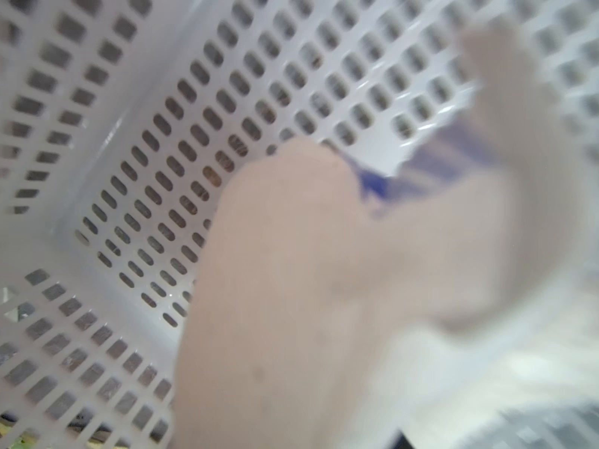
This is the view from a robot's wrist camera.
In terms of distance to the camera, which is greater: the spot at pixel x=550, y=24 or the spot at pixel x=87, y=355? spot at pixel x=87, y=355
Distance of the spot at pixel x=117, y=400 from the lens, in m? 0.121
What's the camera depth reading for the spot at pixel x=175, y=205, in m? 0.130
